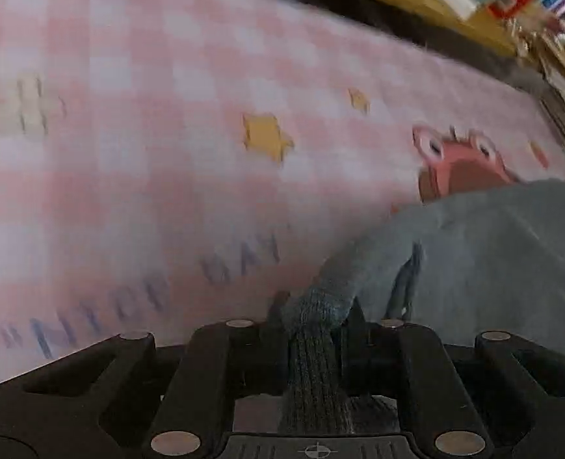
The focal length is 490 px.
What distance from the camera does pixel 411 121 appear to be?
0.379 meters

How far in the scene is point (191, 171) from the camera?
0.239 m

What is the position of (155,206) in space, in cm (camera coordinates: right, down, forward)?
(-5.8, -1.0, 21.8)

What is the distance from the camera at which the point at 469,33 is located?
1.639 feet

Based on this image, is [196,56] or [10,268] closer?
[10,268]

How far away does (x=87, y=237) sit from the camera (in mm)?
192

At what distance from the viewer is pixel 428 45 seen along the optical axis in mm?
524

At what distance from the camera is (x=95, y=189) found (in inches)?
8.08

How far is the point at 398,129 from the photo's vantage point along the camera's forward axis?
36.1 cm

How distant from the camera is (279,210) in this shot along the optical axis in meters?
0.257

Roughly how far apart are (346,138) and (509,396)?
264 millimetres

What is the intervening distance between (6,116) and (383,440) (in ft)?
0.688

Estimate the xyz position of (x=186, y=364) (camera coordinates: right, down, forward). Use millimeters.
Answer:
(-18, 25, 86)

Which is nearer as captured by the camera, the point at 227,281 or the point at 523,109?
the point at 227,281

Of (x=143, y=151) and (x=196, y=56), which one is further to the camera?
(x=196, y=56)

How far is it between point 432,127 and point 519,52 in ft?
0.920

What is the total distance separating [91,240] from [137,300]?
3.2 centimetres

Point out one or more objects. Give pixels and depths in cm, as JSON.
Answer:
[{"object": "pink-checked counter", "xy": [58, 124], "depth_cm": 20.9}]
